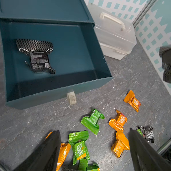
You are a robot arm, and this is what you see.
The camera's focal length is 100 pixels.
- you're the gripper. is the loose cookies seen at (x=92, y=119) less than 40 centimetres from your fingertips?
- yes
